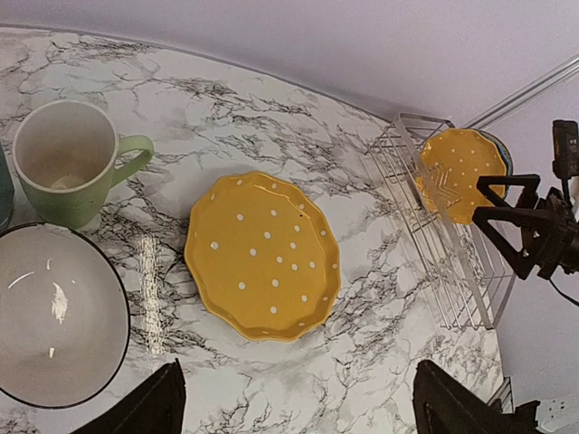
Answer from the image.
The distance between the lens and pixel <227, 117> is 39.6 centimeters.
The estimated depth of pixel <143, 80> from the camera is 33.7 centimeters.
Pixel <534, 391> sits 57.2 centimeters from the camera.
In camera coordinates, pixel <38, 207> has a depth of 17.4 centimeters.
